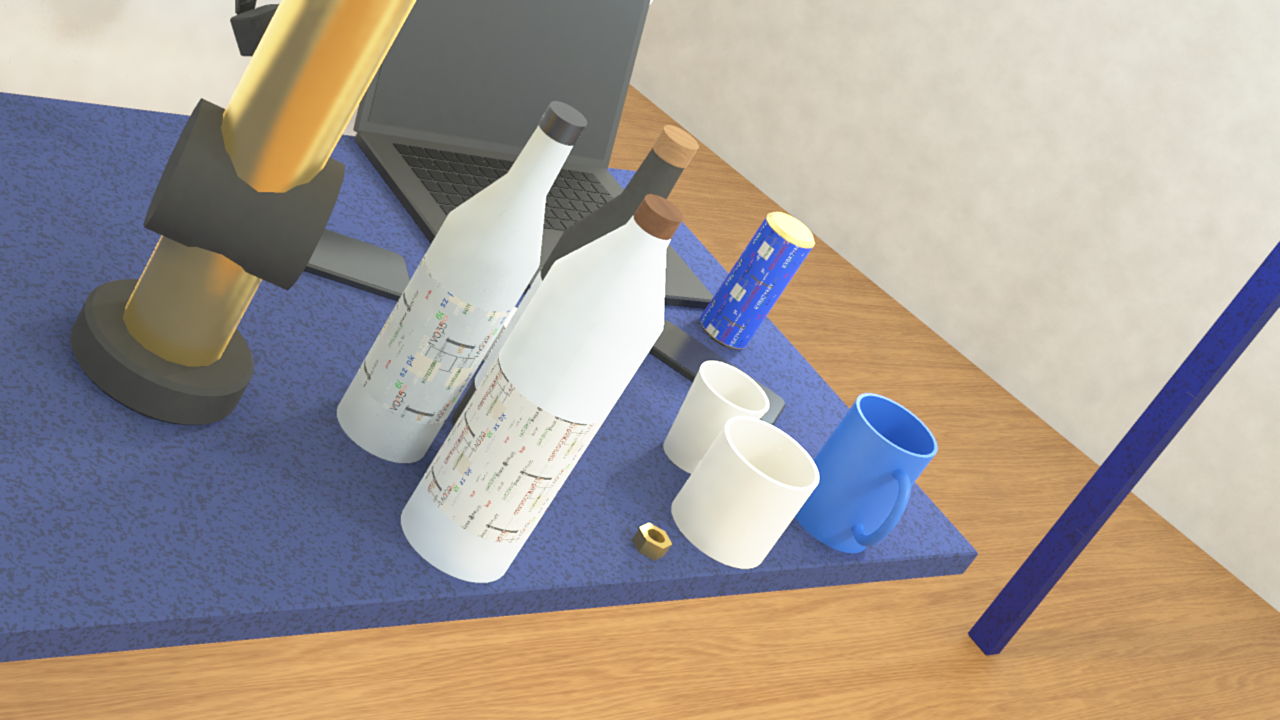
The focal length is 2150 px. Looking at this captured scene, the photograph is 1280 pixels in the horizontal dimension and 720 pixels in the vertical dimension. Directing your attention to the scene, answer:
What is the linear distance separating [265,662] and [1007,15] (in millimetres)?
2423

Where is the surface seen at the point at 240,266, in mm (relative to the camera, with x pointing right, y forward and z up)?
(-275, 1478, 64)

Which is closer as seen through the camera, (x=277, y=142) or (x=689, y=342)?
(x=277, y=142)

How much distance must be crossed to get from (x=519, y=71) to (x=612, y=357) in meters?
0.73

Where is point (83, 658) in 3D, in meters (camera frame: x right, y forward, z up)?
(-0.645, 2.493, -0.346)

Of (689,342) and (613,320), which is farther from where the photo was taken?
(689,342)

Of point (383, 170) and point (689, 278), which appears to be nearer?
point (383, 170)

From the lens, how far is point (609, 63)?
220.4 centimetres

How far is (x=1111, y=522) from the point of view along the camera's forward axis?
4.33m

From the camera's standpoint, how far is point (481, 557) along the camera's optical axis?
1539 millimetres

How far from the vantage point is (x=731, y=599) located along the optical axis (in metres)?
3.34

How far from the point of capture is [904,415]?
1893 millimetres

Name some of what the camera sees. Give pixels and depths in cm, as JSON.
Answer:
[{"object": "can", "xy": [757, 280], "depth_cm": 204.2}, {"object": "cup", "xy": [711, 411], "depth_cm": 181.0}]

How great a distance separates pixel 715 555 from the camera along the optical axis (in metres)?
1.75

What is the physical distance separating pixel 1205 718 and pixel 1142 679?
0.14 metres

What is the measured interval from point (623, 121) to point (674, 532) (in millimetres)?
3010

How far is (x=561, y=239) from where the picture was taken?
1.64m

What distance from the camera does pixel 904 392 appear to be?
4311 mm
